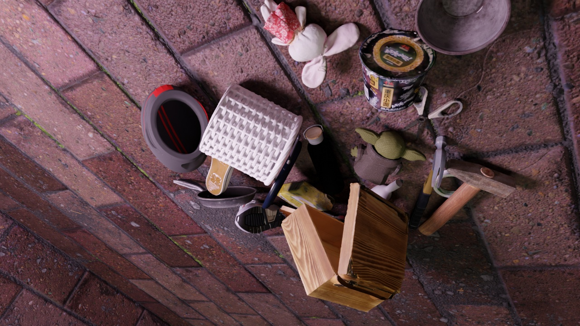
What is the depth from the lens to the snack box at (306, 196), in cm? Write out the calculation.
Opposite edges: (284, 183), (330, 210)
Physical size across the line of sight ≈ 15.4 cm
Apparent size = √((330 − 284)² + (210 − 183)²) = 53 px
Focal length ≈ 420 px
Distance = focal length × physical size ÷ apparent size = 420 × 15.4 ÷ 53 = 122.0 cm
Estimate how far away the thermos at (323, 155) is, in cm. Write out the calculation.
Opposite edges: (311, 125), (337, 194)
Physical size across the line of sight ≈ 19.4 cm
Apparent size = √((337 − 311)² + (194 − 125)²) = 74 px
Distance = focal length × physical size ÷ apparent size = 420 × 19.4 ÷ 74 = 110.1 cm
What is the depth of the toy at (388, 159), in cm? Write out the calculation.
Opposite edges: (352, 156), (425, 156)
Physical size across the line of sight ≈ 17.9 cm
Apparent size = 425 − 352 = 73 px
Distance = focal length × physical size ÷ apparent size = 420 × 17.9 ÷ 73 = 103.0 cm
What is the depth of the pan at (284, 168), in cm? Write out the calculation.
Opposite edges: (300, 141), (265, 208)
Physical size across the line of sight ≈ 18.4 cm
Apparent size = √((300 − 265)² + (208 − 141)²) = 76 px
Distance = focal length × physical size ÷ apparent size = 420 × 18.4 ÷ 76 = 101.7 cm
